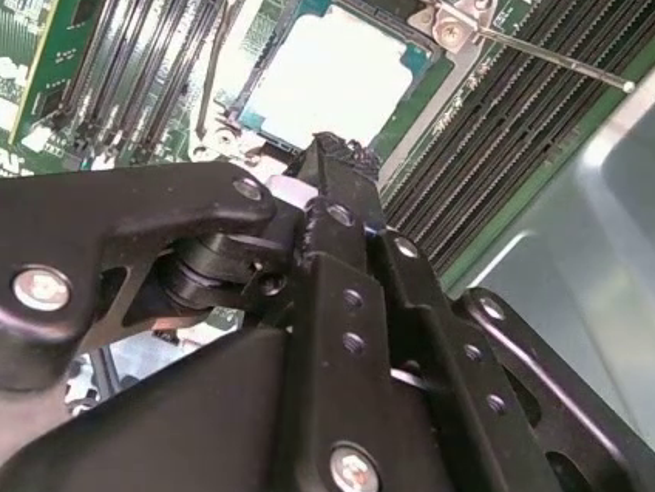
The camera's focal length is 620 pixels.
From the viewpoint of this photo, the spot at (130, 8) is 18.8 cm away.
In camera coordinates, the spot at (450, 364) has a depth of 9.1 cm.
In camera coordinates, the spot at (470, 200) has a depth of 23.5 cm.
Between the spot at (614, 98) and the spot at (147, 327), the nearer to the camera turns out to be the spot at (147, 327).
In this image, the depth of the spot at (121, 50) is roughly 19.7 cm.
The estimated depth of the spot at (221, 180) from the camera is 11.0 cm.
